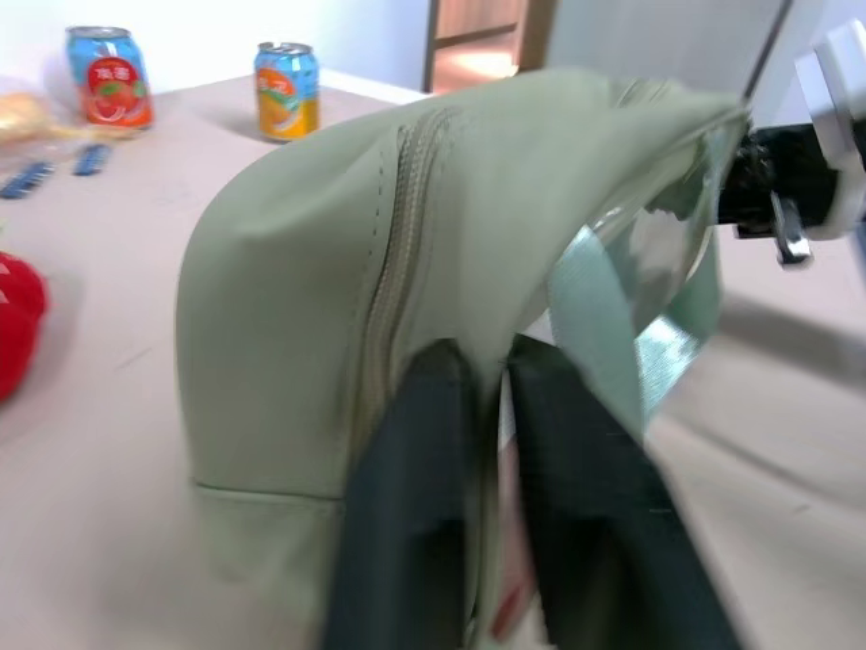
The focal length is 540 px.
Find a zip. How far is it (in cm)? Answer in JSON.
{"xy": [420, 141], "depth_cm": 10.3}
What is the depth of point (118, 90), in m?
0.488
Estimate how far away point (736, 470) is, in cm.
25.0
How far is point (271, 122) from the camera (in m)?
0.525
